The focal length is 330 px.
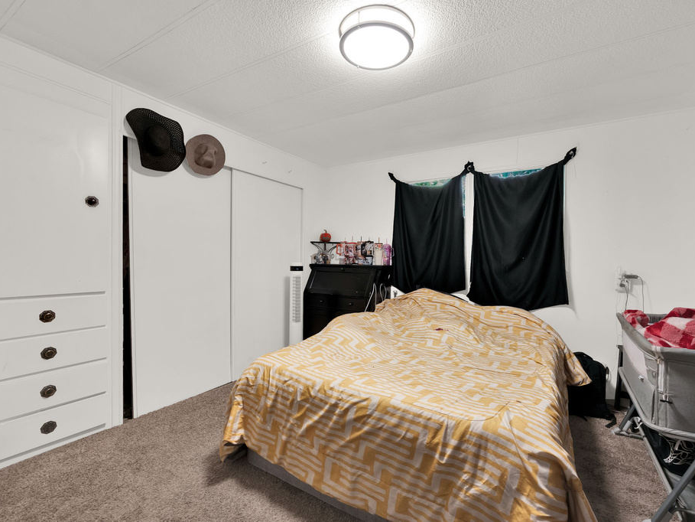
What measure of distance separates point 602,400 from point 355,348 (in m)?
1.97

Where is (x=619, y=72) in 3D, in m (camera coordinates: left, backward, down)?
(-1.70, -1.98, -1.17)

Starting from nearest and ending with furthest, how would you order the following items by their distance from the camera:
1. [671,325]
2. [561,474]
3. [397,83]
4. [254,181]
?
[561,474] → [671,325] → [397,83] → [254,181]

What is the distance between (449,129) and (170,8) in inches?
87.8

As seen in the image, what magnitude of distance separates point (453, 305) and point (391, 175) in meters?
1.65

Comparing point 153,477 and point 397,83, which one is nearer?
point 153,477

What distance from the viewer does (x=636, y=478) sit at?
5.72 ft

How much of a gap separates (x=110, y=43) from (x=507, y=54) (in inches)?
88.9

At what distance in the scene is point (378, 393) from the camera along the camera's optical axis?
1.47 m

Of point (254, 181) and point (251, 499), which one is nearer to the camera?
point (251, 499)

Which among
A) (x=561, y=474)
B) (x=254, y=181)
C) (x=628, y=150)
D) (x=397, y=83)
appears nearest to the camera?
(x=561, y=474)

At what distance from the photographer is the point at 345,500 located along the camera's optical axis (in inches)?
56.5

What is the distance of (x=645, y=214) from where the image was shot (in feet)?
8.49

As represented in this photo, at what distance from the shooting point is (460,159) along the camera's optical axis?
3.39 metres

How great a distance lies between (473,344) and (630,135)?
219 centimetres

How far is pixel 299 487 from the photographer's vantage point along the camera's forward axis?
1725mm

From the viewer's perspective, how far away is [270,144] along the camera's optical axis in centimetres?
356

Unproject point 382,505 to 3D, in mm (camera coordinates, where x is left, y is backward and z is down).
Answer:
(-147, -1346, 998)

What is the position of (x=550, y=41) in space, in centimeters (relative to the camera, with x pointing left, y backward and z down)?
(-109, -172, -117)

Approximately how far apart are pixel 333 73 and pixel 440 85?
2.37 ft

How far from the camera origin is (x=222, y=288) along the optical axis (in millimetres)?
3158

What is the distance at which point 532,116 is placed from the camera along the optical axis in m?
2.64

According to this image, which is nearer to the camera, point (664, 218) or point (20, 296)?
point (20, 296)
